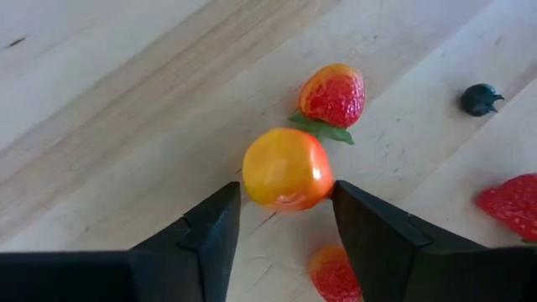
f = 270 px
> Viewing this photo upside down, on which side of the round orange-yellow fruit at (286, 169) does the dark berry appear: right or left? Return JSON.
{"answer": "left"}
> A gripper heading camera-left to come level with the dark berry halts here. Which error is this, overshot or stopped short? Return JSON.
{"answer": "overshot"}
